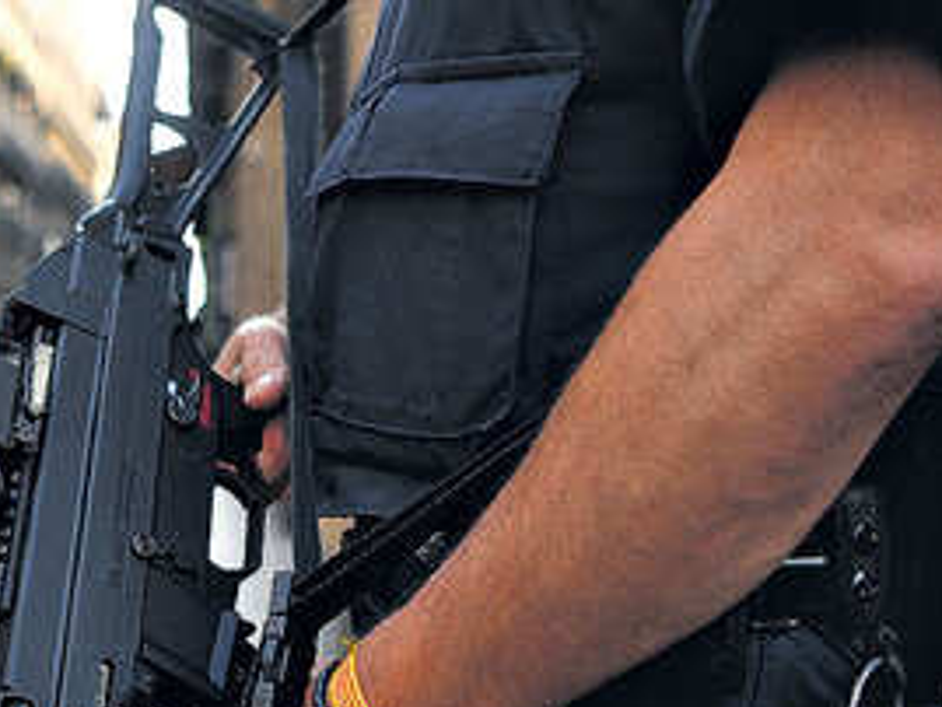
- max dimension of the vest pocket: 18 cm
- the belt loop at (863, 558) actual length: 6 cm
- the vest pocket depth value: 117 cm
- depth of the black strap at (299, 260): 128 cm
